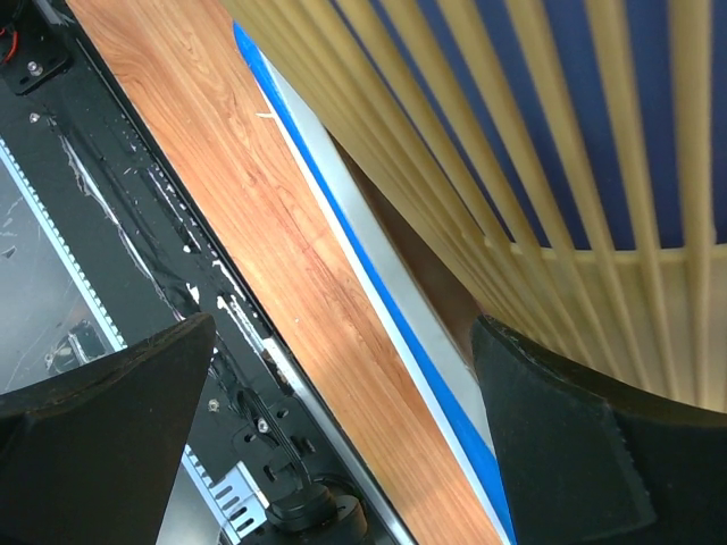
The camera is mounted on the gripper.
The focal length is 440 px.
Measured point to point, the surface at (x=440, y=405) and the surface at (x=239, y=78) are 37.5 cm apart.
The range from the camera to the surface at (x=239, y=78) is 43.9 cm.
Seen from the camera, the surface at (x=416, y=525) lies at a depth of 36.4 cm.
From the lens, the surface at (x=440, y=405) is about 22.2 cm away.
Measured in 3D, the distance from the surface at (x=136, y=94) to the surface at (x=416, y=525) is 48.6 cm.
